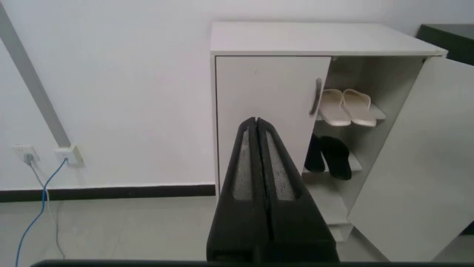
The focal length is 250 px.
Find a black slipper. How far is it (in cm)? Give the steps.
Pixel: (335, 149)
Opposite edges: (325, 159), (347, 156)
Apparent span = sqrt((347 - 325)^2 + (159 - 156)^2) = 22 px
Actual span: about 6.7 cm
Distance from the camera = focal length * actual span / apparent span = 250 * 6.7 / 22 = 76.1 cm
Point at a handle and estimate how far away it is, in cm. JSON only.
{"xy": [318, 89], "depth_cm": 48.3}
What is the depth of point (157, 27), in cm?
63.2
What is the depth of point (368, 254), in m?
0.872
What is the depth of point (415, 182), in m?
0.579
